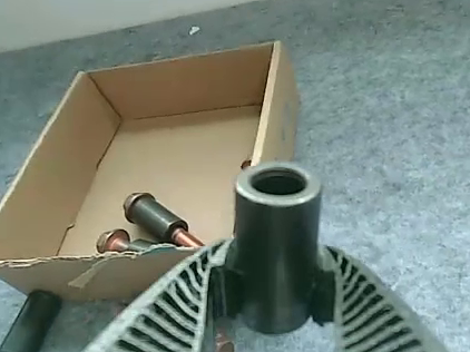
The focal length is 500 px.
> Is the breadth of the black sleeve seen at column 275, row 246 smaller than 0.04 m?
yep
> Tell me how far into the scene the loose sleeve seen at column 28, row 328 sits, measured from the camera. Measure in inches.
The camera is 10.6 in from the loose sleeve seen at column 28, row 328.
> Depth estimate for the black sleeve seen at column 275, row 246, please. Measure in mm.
Roughly 99 mm from the viewpoint.
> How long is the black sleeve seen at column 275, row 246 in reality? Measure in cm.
That's around 3.9 cm.
